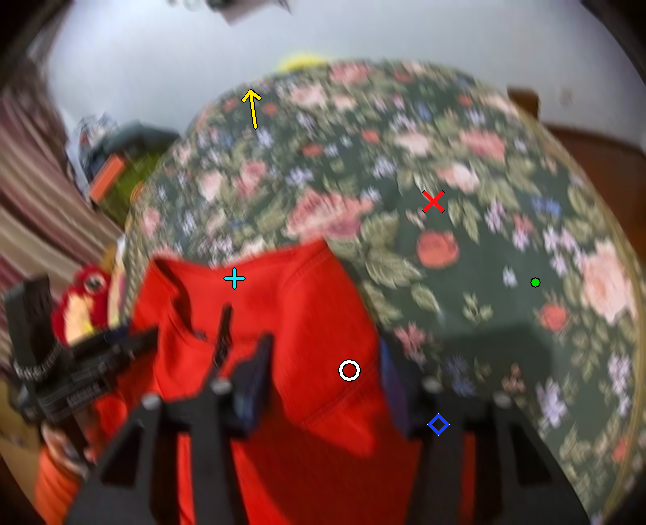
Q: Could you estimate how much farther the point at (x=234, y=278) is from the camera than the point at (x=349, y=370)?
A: 0.066 metres.
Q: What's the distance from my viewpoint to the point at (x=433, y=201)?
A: 0.160 metres.
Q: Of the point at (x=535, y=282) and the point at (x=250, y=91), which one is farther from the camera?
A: The point at (x=250, y=91).
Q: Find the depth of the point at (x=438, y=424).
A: 0.056 metres.
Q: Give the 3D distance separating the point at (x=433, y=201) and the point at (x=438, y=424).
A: 0.148 metres.
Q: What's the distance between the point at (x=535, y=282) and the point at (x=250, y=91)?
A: 0.432 metres.
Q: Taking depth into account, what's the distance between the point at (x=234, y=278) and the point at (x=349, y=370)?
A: 0.102 metres.
